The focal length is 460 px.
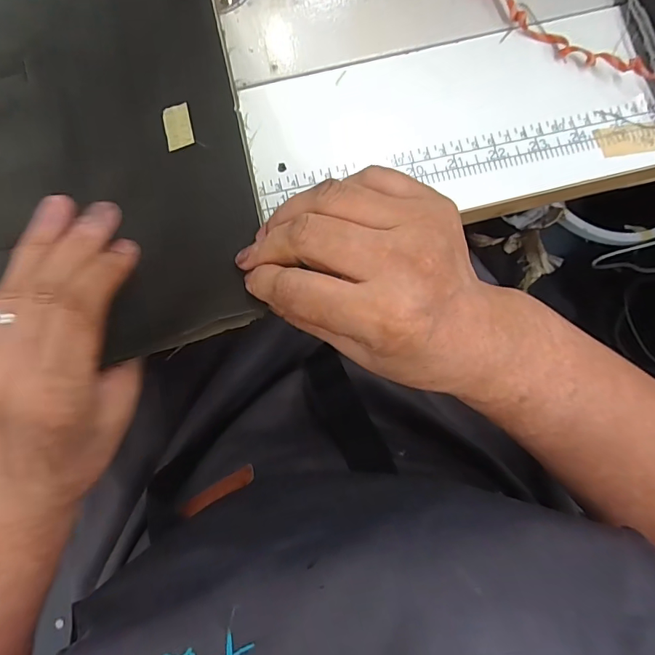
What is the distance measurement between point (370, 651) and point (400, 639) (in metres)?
0.012

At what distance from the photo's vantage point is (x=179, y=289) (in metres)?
0.223

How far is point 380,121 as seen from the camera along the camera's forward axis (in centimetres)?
26.6

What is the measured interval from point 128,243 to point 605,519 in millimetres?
286

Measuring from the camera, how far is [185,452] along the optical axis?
399 mm

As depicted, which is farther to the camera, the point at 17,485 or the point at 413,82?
the point at 413,82

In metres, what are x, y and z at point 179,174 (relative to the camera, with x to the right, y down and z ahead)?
(-0.083, -0.087, 0.241)

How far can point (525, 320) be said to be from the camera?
23.3 centimetres

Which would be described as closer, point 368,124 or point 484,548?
point 484,548

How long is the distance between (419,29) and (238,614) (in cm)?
33.0

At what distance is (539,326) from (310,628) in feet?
0.543

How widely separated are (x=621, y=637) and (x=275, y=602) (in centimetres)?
12.7

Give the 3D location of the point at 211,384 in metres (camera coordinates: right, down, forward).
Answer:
(-0.111, 0.050, 0.430)

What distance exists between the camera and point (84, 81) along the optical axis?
24.8 cm

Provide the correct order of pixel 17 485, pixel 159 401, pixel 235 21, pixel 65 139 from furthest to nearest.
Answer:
pixel 159 401 > pixel 235 21 > pixel 65 139 > pixel 17 485

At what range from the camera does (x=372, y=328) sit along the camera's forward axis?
7.19 inches

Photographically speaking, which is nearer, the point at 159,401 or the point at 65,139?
the point at 65,139

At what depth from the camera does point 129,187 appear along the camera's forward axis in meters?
0.236

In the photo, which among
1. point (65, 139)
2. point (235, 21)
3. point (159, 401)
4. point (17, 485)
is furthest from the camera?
point (159, 401)

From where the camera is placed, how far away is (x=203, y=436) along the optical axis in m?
0.405

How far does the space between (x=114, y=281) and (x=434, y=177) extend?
185 millimetres

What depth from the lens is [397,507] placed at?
0.258 metres

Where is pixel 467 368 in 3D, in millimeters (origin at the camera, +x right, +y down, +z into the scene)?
(63, 17, 222)
